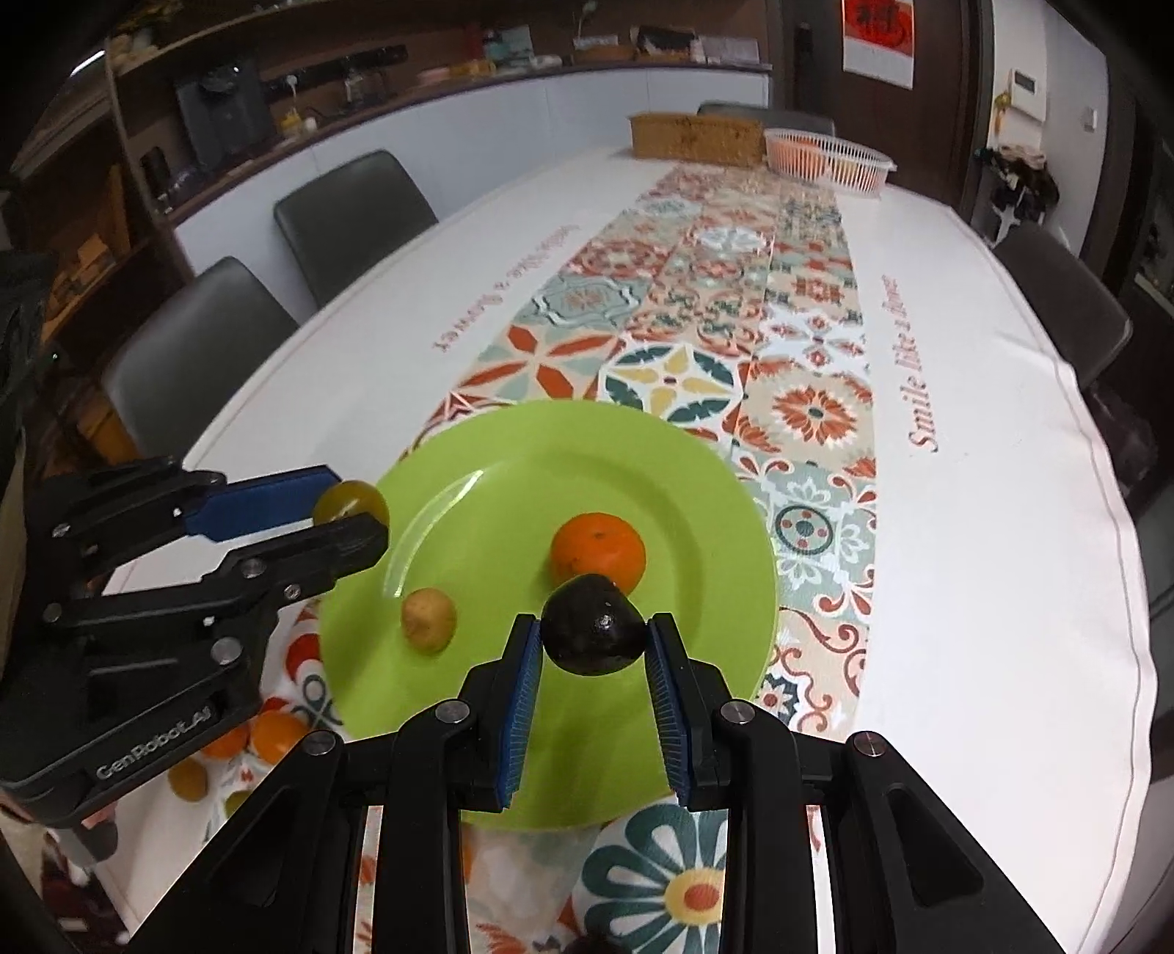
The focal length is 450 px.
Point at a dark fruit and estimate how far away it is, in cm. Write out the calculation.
Location: (593, 624)
Endpoints: (556, 589), (622, 669)
Span in pixels = sqrt((622 - 556)^2 + (669 - 589)^2) = 104 px
Physical span ≈ 2.8 cm
Distance = focal length * physical span / span in pixels = 450 * 2.8 / 104 = 12.1 cm
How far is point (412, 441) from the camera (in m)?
0.286
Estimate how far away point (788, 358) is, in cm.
29.5
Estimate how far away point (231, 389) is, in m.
0.604
